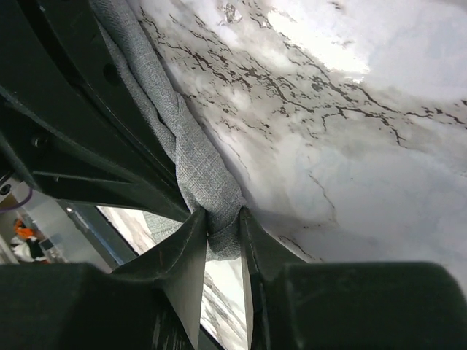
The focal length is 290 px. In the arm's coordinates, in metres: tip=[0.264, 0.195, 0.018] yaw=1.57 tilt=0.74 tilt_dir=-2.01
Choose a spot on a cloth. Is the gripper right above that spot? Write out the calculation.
Cloth: at (208, 186)
Where the gripper would land: (223, 214)
Offset right in the image ≈ -0.003 m
Offset up in the image ≈ 0.021 m
Image right, in the arm's axes = (cos(yaw), sin(yaw)) = (cos(1.57), sin(1.57)) = (0.001, 1.000)
Image up, in the arm's axes = (-sin(yaw), cos(yaw)) = (-1.000, 0.001)
Move = offset right × image right + offset up × image up = -0.003 × (0.001, 1.000) + 0.021 × (-1.000, 0.001) = (-0.021, -0.003) m
Target = tip + move = (0.264, 0.195) + (-0.021, -0.003) = (0.243, 0.192) m
Length of the move = √((-0.021)² + (-0.003)²) = 0.021 m
Lined up (within 0.02 m)? 0.021 ≥ 0.02, so no
